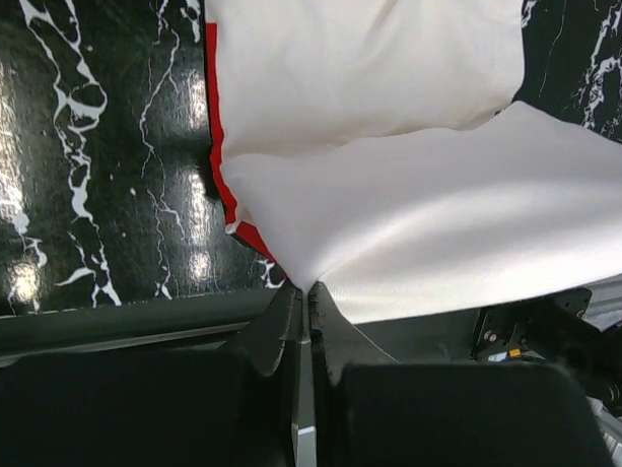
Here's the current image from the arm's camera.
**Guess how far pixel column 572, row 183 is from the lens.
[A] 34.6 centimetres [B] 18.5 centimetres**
[B]

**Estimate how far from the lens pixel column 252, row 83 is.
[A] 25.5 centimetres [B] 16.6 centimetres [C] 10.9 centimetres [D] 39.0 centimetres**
[A]

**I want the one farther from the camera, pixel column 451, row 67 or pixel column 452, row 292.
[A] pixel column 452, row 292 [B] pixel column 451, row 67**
[B]

